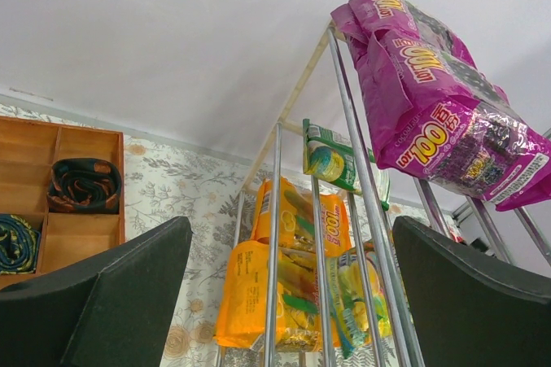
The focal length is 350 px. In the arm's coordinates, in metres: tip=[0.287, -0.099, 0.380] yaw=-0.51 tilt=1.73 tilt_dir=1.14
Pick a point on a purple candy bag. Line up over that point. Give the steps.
Purple candy bag: pixel (451, 135)
Where the gripper would land: below the picture
Error right in the picture ≈ 0.103 m
Error up in the picture ≈ 0.094 m
Picture right, in the arm's axes = (cos(yaw), sin(yaw)) = (cos(-0.51), sin(-0.51)) = (0.873, -0.488)
Picture up, in the arm's axes = (-sin(yaw), cos(yaw)) = (0.488, 0.873)
Move = error right × picture right + error up × picture up = 0.103 × (0.873, -0.488) + 0.094 × (0.488, 0.873) = (0.136, 0.032) m
Goal = tip + move = (0.287, -0.099) + (0.136, 0.032) = (0.423, -0.067) m
Distance to move = √(0.136² + 0.032²) = 0.140 m
Lined up already (within 0.02 m)? 0.140 ≥ 0.02, so no
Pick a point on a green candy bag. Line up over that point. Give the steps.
Green candy bag: pixel (329, 155)
Where the gripper would land: below the picture
Error right in the picture ≈ 0.119 m
Error up in the picture ≈ 0.282 m
Picture right, in the arm's axes = (cos(yaw), sin(yaw)) = (cos(-0.51), sin(-0.51)) = (0.873, -0.488)
Picture up, in the arm's axes = (-sin(yaw), cos(yaw)) = (0.488, 0.873)
Move = error right × picture right + error up × picture up = 0.119 × (0.873, -0.488) + 0.282 × (0.488, 0.873) = (0.242, 0.188) m
Goal = tip + move = (0.287, -0.099) + (0.242, 0.188) = (0.529, 0.089) m
Distance to move = √(0.242² + 0.188²) = 0.306 m
Lined up already (within 0.02 m)? 0.306 ≥ 0.02, so no
